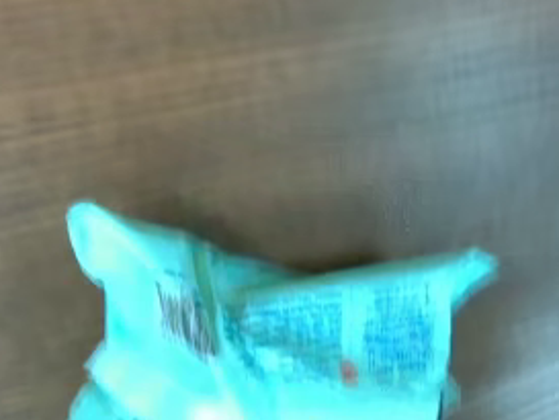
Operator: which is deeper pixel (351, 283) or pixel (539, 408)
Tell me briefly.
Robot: The more distant is pixel (539, 408).
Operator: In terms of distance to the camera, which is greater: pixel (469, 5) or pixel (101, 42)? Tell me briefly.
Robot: Farther: pixel (469, 5)
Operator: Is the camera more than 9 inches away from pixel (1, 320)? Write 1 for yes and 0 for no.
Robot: 0
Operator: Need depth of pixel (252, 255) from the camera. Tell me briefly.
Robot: Close to 7.7 inches.
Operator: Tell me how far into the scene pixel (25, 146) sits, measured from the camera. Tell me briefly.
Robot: It's 6.7 inches away.
